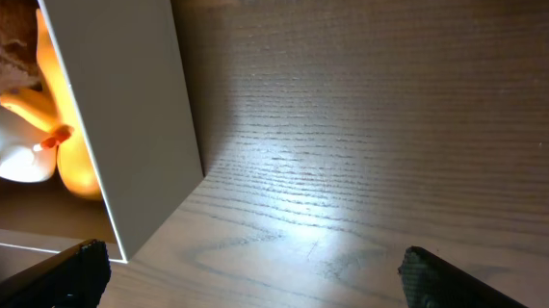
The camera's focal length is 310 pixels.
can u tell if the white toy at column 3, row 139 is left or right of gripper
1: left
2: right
1
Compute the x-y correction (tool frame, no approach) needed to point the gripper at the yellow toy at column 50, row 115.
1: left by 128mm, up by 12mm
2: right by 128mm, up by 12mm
1
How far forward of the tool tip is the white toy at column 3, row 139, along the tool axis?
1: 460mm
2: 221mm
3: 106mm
3
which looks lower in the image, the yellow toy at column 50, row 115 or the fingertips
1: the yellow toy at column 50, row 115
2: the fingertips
2
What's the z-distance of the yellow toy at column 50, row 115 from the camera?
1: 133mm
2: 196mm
2
